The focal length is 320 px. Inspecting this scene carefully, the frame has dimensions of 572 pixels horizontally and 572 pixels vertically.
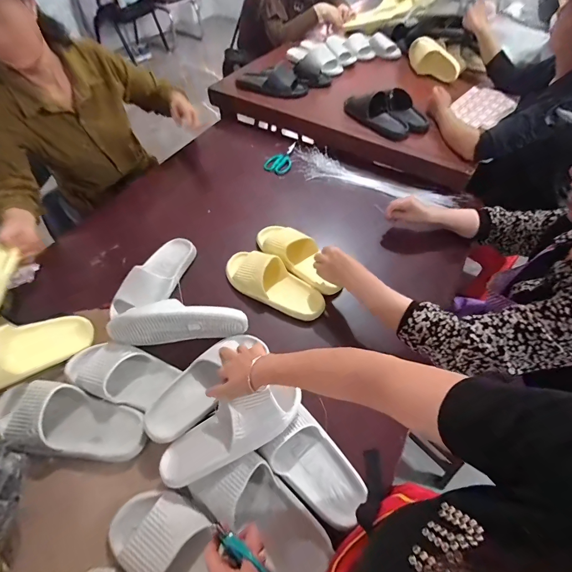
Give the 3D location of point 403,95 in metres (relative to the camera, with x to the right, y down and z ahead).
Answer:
(0.399, -0.650, 1.098)

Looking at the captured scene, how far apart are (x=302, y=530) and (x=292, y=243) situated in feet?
1.845

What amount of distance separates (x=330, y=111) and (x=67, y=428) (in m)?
1.223

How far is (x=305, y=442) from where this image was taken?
0.563 meters

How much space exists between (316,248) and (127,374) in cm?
49.7

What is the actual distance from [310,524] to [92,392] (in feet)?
1.437

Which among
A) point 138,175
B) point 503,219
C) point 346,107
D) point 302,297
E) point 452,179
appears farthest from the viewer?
point 138,175

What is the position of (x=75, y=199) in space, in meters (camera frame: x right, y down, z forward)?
(-0.751, -0.308, 1.152)

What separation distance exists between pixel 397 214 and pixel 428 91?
72.5cm

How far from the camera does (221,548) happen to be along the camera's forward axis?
1.375 ft

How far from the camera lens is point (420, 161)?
96.5cm

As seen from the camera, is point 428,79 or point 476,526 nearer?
point 476,526

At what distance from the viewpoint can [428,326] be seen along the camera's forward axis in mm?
558

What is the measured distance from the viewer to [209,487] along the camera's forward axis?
487 mm

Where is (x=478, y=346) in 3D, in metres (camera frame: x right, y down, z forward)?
(0.316, 0.100, 0.530)

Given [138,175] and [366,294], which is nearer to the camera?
[366,294]

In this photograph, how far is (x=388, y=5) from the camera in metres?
1.686

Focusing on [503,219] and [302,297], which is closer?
[302,297]

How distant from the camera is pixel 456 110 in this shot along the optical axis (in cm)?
108.7

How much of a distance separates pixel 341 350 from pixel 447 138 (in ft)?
3.053

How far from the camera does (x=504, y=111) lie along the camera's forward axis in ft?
3.648

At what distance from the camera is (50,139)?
952 millimetres

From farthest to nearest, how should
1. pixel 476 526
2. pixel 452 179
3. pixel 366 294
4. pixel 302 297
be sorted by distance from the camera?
1. pixel 452 179
2. pixel 302 297
3. pixel 366 294
4. pixel 476 526
